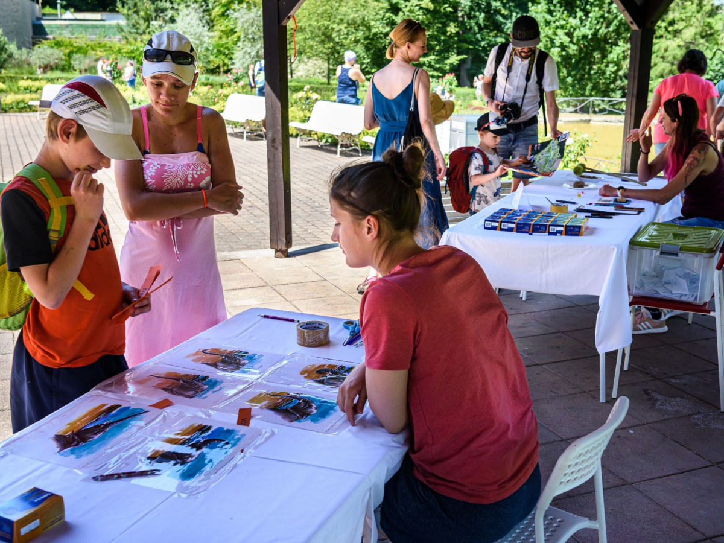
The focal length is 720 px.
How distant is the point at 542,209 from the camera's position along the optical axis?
13.6 feet

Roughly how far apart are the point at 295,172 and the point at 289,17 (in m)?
4.98

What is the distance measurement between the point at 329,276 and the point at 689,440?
3.07 m

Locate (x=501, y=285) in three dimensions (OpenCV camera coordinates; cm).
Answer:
(70, 7, 359)

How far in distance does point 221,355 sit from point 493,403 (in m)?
0.90

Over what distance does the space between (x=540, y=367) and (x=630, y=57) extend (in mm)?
4384

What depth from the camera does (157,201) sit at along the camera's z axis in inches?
103

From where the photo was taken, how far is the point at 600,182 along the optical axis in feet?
16.3

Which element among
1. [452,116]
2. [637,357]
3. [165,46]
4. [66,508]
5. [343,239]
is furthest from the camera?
[452,116]

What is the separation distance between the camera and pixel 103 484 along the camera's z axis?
58.2 inches

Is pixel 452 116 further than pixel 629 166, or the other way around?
pixel 452 116

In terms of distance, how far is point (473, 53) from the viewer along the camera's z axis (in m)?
33.9

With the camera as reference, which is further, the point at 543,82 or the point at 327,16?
the point at 327,16

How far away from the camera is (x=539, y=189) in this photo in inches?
185

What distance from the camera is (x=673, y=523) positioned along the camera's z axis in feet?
8.54

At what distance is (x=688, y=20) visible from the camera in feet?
87.3

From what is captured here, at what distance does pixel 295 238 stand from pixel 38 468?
541 centimetres

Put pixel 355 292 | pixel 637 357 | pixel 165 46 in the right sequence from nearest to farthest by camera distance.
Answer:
1. pixel 165 46
2. pixel 637 357
3. pixel 355 292

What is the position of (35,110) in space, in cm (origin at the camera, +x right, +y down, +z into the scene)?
(-902, -444, 2006)

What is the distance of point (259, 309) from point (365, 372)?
40.1 inches

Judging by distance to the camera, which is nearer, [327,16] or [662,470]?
[662,470]

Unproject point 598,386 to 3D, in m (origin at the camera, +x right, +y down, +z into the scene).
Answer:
(1.26, 0.61, 3.78)

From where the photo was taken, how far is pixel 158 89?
2.60 meters
